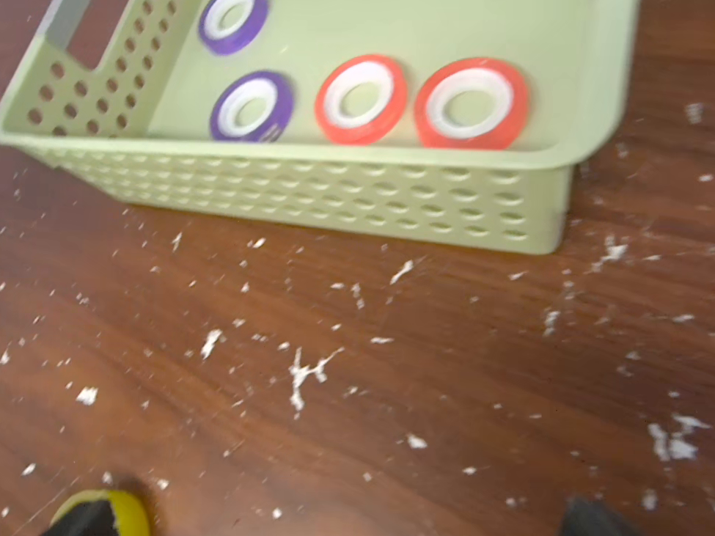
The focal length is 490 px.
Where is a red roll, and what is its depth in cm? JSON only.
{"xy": [473, 75], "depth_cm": 25.3}
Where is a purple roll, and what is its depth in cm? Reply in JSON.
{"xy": [238, 5], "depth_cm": 36.1}
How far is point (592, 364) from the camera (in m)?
0.19
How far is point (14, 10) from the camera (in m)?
0.53
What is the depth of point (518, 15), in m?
0.27
